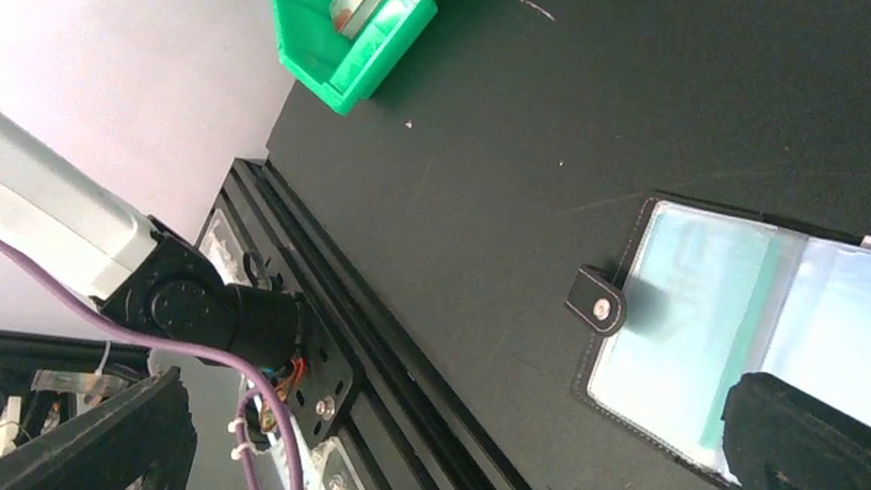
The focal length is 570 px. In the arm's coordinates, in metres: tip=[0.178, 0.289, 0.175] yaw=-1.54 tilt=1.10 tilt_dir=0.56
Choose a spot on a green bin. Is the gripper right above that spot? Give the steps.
Green bin: pixel (342, 70)
Spot straight below the gripper: (791, 437)
Gap right in the image: about -0.250 m
Gap up in the image: about 0.278 m
Image right, in the arm's axes = (cos(yaw), sin(yaw)) = (cos(-1.54), sin(-1.54)) = (0.031, -1.000)
Image up, in the arm's axes = (-sin(yaw), cos(yaw)) = (1.000, 0.031)
Move = gap right * image right + gap up * image up = -0.250 * (0.031, -1.000) + 0.278 * (1.000, 0.031) = (0.270, 0.259) m
New position = tip + move = (0.178, 0.289) + (0.270, 0.259) = (0.448, 0.548) m
Length of the move = sqrt(0.270^2 + 0.259^2) = 0.374 m
Lined up (within 0.02 m)? 0.374 >= 0.02, so no
